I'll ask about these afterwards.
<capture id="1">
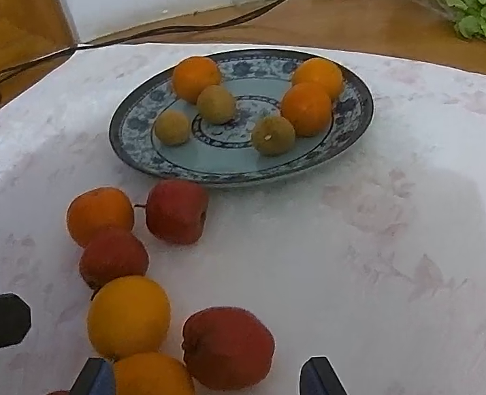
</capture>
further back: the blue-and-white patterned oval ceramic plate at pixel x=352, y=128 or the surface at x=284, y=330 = blue-and-white patterned oval ceramic plate at pixel x=352, y=128
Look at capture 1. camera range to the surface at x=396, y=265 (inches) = 7.4
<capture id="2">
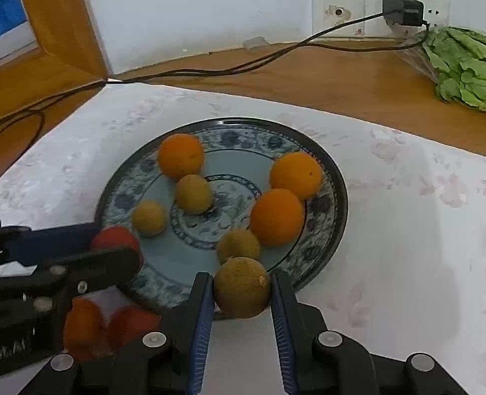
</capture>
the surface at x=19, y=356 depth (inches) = 2.5
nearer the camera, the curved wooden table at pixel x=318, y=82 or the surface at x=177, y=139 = surface at x=177, y=139
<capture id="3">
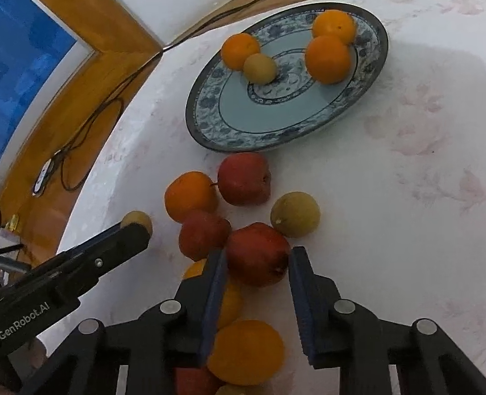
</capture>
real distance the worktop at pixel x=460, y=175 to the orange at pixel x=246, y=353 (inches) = 5.2
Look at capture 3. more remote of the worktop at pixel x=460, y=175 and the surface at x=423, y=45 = surface at x=423, y=45
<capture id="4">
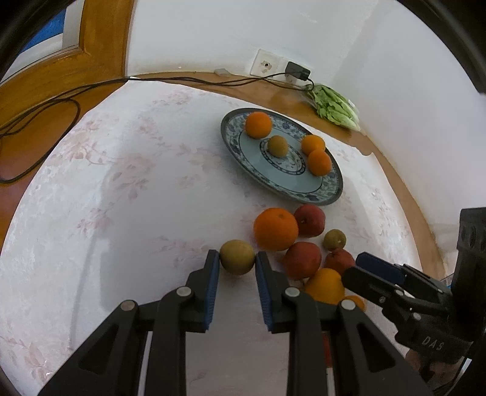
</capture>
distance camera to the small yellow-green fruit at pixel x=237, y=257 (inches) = 4.6
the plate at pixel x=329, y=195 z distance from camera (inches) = 8.1
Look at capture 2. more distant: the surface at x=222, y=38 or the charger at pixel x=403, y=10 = surface at x=222, y=38
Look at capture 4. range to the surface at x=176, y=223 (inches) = 5.5
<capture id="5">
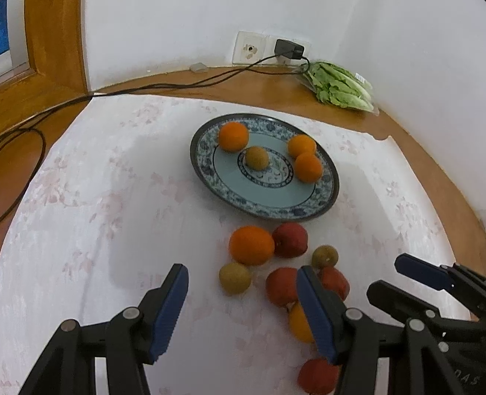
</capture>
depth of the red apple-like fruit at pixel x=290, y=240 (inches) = 7.1
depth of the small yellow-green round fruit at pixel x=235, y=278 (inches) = 6.2
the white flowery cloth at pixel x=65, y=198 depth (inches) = 7.1
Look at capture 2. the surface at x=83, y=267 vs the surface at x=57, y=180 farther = surface at x=57, y=180
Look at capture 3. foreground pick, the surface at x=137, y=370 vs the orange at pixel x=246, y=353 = surface at x=137, y=370
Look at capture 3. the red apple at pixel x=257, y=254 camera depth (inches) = 4.7
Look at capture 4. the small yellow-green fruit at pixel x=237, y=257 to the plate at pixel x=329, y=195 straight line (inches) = 5.9
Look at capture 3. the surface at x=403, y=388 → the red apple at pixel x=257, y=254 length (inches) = 3.2
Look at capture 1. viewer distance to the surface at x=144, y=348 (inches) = 5.9
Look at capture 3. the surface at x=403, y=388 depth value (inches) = 2.2
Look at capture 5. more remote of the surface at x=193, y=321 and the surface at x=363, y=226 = surface at x=363, y=226
